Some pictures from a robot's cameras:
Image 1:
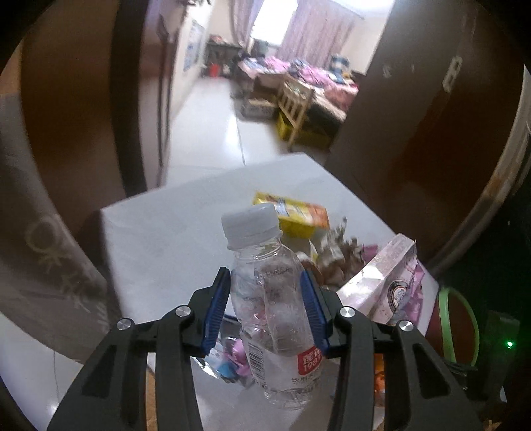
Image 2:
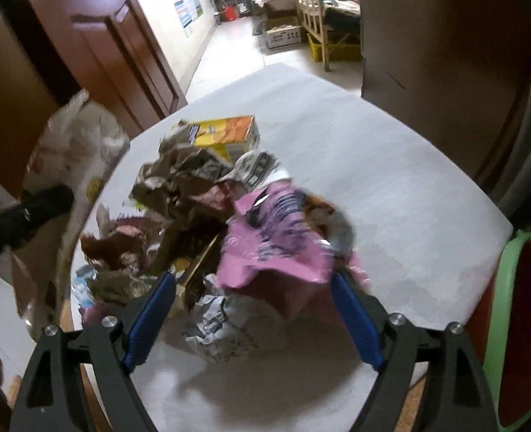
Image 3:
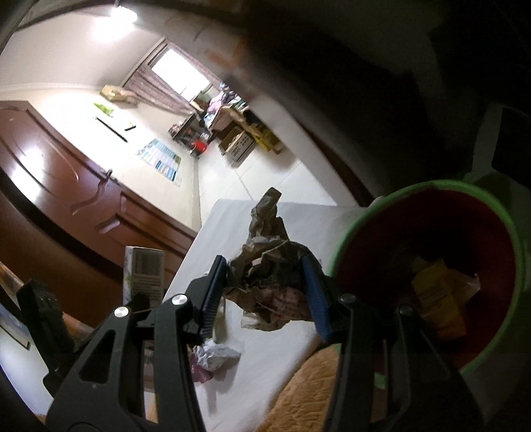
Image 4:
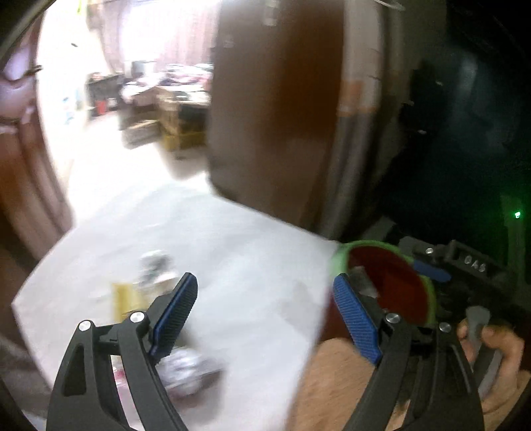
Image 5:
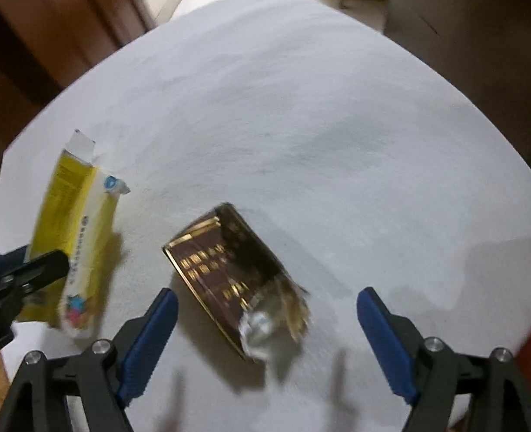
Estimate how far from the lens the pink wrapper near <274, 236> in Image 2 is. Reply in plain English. Along the camera's viewing axis, the pink wrapper near <274, 236> in Image 2 is 13.3cm out.
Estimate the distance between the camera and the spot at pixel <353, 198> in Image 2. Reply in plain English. The spot at pixel <353, 198> in Image 2 lies at roughly 22.7cm from the camera.
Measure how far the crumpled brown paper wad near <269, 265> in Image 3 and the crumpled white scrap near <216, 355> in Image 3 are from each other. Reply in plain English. The distance separating the crumpled brown paper wad near <269, 265> in Image 3 and the crumpled white scrap near <216, 355> in Image 3 is roughly 26.5cm.
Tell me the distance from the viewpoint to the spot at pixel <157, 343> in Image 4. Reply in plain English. Looking through the camera, the spot at pixel <157, 343> in Image 4 is about 6.5cm away.
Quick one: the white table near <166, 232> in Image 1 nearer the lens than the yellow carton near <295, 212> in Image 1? Yes
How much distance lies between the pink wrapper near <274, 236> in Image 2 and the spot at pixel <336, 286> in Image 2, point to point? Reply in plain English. Going straight from the pink wrapper near <274, 236> in Image 2 to the spot at pixel <336, 286> in Image 2 covers 4.7cm.
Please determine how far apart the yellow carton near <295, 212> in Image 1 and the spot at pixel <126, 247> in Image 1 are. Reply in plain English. A straight line from the yellow carton near <295, 212> in Image 1 to the spot at pixel <126, 247> in Image 1 would be 28.7cm long.
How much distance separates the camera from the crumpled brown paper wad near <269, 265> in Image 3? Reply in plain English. The crumpled brown paper wad near <269, 265> in Image 3 has a depth from the camera of 11.3cm.
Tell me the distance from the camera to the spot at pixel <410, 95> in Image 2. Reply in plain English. The spot at pixel <410, 95> in Image 2 is at a depth of 53.5cm.
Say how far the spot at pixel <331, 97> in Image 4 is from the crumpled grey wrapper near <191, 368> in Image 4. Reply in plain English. Measured point to point, the spot at pixel <331, 97> in Image 4 and the crumpled grey wrapper near <191, 368> in Image 4 are 46.2cm apart.
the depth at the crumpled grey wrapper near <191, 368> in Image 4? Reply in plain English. Measured from the camera, the crumpled grey wrapper near <191, 368> in Image 4 is 17.4cm away.
